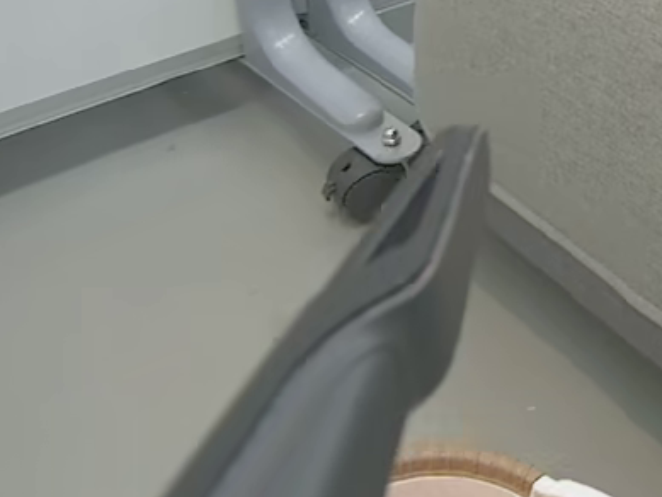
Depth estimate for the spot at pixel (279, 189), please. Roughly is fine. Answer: 0.71 metres
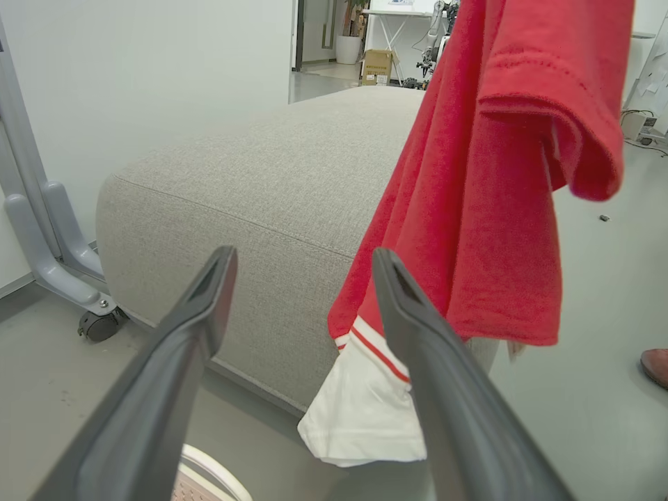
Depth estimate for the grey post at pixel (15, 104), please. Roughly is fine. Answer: 0.49 metres
